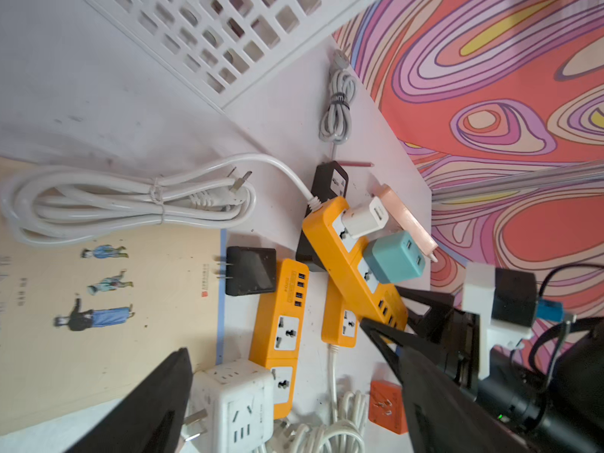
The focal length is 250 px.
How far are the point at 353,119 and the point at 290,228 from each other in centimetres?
29.1

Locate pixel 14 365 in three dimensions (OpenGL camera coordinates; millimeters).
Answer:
(-183, -83, -155)

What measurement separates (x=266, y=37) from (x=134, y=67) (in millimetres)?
125

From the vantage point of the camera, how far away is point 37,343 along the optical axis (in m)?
0.163

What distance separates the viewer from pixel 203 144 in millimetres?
265

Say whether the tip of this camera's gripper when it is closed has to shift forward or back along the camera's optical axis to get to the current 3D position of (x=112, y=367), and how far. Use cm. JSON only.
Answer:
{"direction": "forward", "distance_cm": 9.6}

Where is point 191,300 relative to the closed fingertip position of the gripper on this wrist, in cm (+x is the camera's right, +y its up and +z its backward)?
(-10.3, -1.7, -14.5)

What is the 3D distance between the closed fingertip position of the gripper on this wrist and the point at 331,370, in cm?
32.8

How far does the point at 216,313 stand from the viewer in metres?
0.258

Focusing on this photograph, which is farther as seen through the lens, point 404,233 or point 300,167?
point 300,167

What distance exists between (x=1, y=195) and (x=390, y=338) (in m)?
0.334

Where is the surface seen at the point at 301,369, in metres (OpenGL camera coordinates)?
(-0.002, -0.181, -0.345)

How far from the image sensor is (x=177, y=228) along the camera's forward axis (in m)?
0.236

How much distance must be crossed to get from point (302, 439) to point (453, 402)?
0.321 metres

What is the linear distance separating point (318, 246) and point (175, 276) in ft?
0.470

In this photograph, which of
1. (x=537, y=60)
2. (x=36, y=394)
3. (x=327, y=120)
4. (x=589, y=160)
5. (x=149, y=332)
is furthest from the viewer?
(x=589, y=160)

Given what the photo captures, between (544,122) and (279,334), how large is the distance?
0.758 metres

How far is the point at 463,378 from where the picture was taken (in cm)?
23.7

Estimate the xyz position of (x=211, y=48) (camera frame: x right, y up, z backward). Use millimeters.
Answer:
(-79, 145, -215)

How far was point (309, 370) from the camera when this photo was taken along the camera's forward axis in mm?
357

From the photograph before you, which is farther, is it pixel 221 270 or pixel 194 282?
pixel 221 270

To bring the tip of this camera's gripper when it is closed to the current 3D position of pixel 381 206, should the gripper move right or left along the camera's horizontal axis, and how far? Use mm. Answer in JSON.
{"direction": "right", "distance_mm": 86}

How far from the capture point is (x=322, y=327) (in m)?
0.385

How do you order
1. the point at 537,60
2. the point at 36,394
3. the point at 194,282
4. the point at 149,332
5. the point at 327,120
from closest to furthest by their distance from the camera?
the point at 36,394 < the point at 149,332 < the point at 194,282 < the point at 327,120 < the point at 537,60

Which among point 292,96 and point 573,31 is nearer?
point 292,96

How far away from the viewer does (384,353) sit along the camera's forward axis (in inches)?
11.31

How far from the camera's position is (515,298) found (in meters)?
0.201
